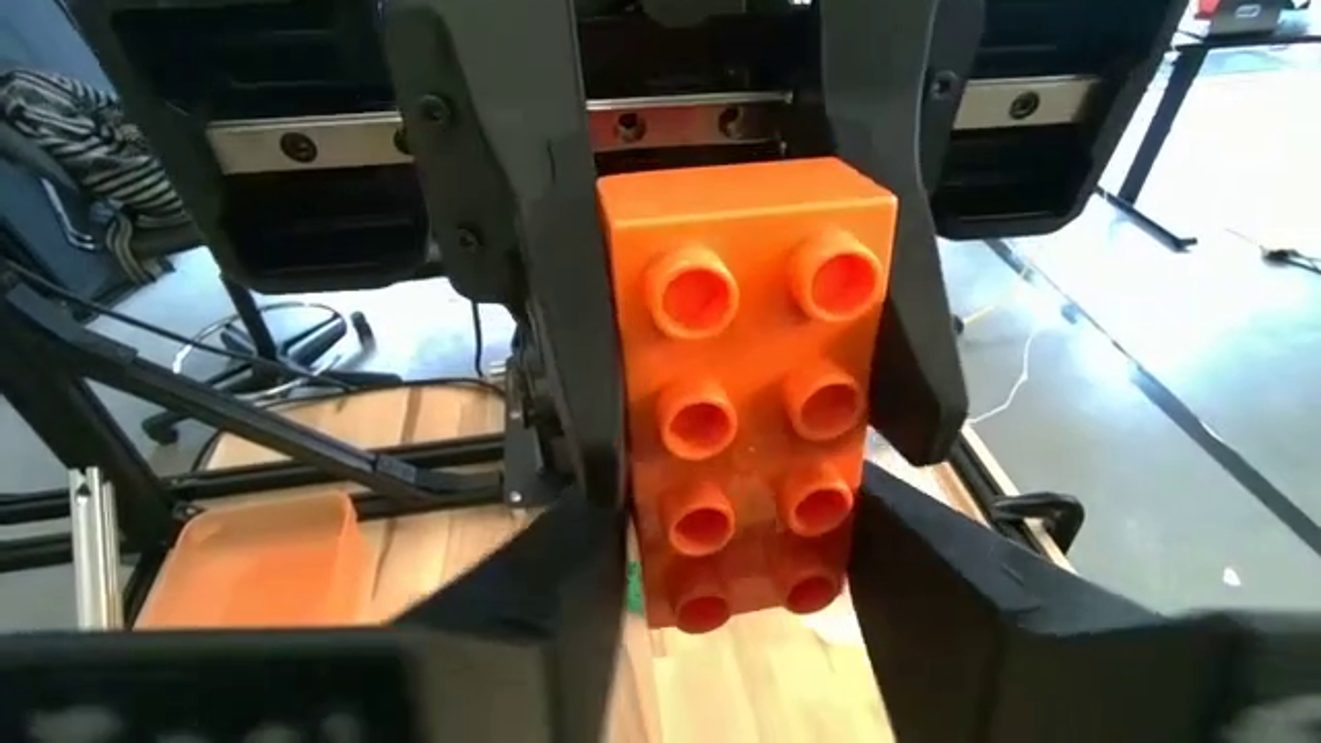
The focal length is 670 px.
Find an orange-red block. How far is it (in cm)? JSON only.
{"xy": [750, 244], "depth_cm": 7.8}
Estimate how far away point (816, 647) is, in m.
0.520
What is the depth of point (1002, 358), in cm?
222.6
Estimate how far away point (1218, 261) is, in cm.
270.5
